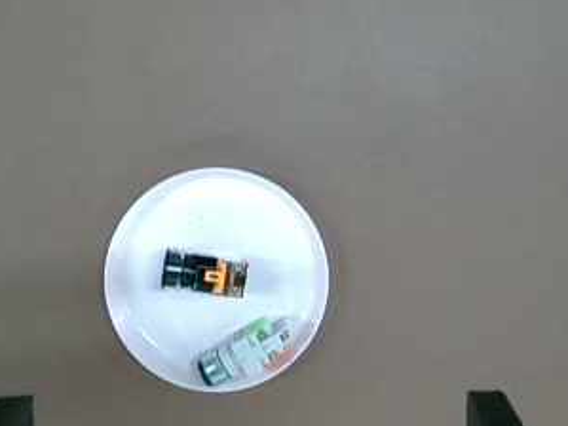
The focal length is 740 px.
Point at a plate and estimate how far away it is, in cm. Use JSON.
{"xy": [147, 244], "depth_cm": 61.4}
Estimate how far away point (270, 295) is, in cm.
61.7
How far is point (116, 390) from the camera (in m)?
0.617
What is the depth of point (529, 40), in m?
0.624
